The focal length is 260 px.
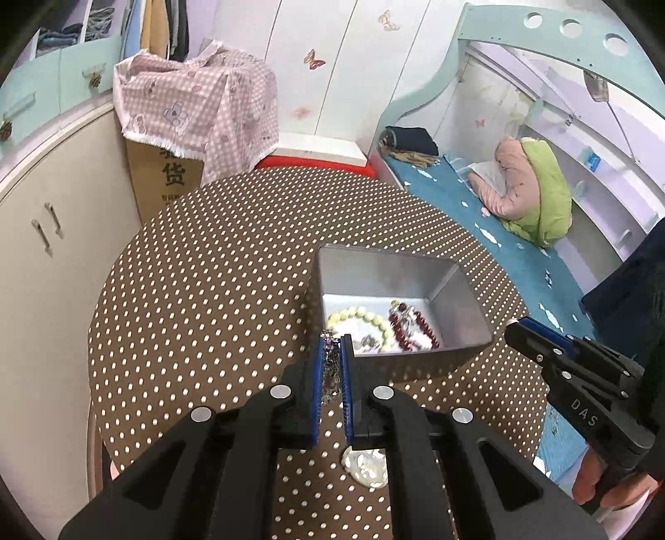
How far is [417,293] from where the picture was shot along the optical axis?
0.27 metres

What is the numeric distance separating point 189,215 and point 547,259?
170.8cm

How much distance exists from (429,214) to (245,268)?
1.092 ft

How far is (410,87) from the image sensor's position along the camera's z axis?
124.4cm

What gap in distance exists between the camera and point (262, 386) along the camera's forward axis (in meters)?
0.19

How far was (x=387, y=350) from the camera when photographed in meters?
0.23

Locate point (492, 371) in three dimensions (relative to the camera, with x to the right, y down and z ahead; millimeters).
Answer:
(182, 107, 241)

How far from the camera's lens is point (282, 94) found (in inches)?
47.98

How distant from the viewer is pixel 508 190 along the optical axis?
1168 mm

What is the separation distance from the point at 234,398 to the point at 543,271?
1495 mm

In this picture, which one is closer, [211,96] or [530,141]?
[211,96]

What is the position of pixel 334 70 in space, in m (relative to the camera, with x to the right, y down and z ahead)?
(0.003, -1.221, 1.146)

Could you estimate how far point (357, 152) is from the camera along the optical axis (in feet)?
4.56

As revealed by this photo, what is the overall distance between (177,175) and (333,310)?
3.094ft

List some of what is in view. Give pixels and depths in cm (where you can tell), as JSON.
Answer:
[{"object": "cardboard box", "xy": [166, 182], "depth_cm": 82.6}, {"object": "white pendant", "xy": [368, 467], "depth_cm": 15.3}, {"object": "metal tin", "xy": [453, 307], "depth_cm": 23.9}, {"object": "polka-dot table", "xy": [216, 266], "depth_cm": 25.2}, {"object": "dark red bead bracelet", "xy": [415, 328]}, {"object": "pale bead bracelet", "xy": [362, 315]}]

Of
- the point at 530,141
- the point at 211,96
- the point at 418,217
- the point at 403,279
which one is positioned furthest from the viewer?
the point at 530,141

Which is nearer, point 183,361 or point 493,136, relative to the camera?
point 183,361

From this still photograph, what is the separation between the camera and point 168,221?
10.83 inches
